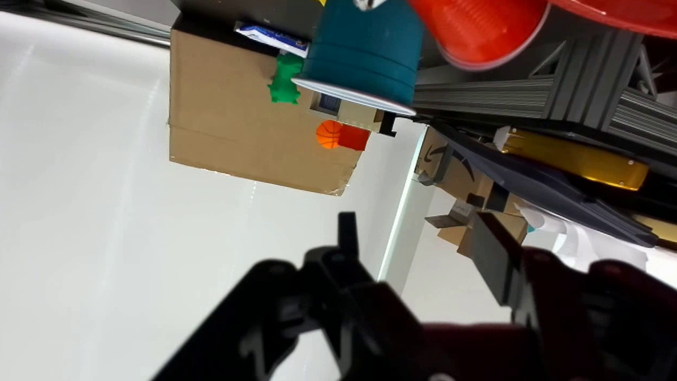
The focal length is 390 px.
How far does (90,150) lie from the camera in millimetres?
1393

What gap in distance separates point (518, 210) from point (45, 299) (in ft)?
5.43

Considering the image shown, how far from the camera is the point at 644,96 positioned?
456 millimetres

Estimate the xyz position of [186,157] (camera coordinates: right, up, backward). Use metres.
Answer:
(-0.408, 0.090, -1.065)

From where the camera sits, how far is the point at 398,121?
1.42 m

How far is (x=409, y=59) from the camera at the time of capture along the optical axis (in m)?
0.27

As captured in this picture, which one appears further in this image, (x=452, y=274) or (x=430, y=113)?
(x=452, y=274)

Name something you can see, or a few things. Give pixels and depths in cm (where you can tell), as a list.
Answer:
- red cup (477,31)
- bowl (633,14): 19.5 cm

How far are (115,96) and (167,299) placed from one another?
787mm

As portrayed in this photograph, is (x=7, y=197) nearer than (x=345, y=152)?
No

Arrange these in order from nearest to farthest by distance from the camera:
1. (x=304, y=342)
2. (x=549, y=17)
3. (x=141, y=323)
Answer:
(x=549, y=17), (x=141, y=323), (x=304, y=342)

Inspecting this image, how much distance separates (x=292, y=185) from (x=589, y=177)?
0.86m

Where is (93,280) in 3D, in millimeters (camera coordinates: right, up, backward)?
(-928, -343, -1504)

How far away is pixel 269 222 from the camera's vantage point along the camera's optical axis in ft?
5.33

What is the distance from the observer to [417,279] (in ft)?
5.47

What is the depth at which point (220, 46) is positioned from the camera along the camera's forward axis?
885mm

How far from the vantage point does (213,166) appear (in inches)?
43.50

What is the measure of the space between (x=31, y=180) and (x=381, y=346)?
1664mm
